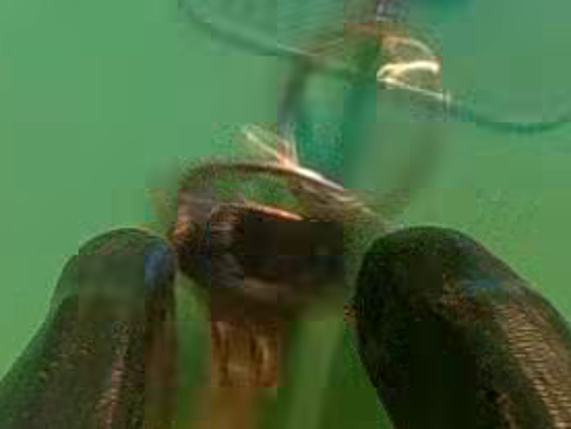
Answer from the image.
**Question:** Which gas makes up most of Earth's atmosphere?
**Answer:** Nitrogen

**Question:** In this picture, how far from the camera is the point near x=253, y=253?
**Answer:** The depth is 11.3 cm.

**Question:** Find the distance between the spot at x=162, y=189 and the camera.
**Answer:** About 10.7 cm.

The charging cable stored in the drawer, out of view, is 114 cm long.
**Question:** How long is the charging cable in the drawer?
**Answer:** The charging cable is 114 cm long.

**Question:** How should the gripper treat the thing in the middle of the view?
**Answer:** It should close slowly and gently around it, since the blur makes its shape and firmness hard to judge.

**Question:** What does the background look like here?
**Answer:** It is a plain green backdrop or surface with no clear pattern.

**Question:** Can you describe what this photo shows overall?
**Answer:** Two dark, rounded gripper fingers reach in from the bottom corners, with a blurry, dark brownish object with a curved rim between them. Above it is a thin ring shape with a bright glint, and a thin curved line crosses the top of the view. The background is plain green, and the image is too blurry to say for certain what the objects are.

